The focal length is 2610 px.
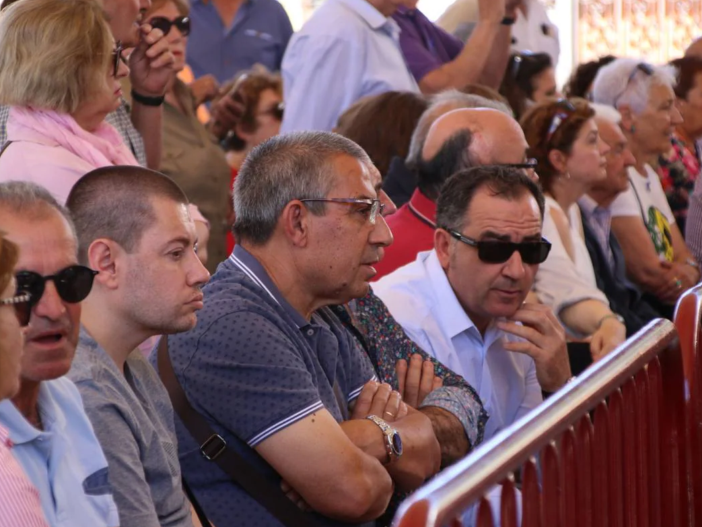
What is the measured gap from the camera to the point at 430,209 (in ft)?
28.9

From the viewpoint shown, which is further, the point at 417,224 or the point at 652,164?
the point at 652,164

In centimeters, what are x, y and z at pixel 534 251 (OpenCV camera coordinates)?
(55, -4, 781)

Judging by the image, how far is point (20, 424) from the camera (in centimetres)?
440

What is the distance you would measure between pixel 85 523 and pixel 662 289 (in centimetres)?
751

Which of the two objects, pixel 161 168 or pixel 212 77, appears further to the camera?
pixel 212 77

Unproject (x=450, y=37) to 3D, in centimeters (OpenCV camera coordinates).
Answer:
(50, -113, 1303)

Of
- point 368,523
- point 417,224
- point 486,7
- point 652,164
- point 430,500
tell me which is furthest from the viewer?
point 652,164

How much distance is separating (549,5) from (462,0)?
7.54 m

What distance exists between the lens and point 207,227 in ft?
30.3

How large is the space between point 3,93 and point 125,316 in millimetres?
1821

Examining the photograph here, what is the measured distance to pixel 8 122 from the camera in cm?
716

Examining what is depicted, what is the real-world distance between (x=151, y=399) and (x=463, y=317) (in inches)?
94.3

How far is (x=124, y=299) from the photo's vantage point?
17.8ft

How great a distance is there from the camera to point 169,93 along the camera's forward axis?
10.7 metres

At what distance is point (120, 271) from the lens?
5448mm

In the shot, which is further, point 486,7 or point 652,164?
point 652,164

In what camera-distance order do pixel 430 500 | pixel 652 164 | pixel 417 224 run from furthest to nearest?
pixel 652 164 → pixel 417 224 → pixel 430 500

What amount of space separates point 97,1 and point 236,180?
1.06 meters

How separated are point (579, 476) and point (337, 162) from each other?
1.89 meters

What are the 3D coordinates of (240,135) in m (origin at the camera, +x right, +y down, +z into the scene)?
(-0.55, -0.64, 12.94)

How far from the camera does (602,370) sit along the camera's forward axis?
504cm

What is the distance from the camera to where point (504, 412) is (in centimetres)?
811
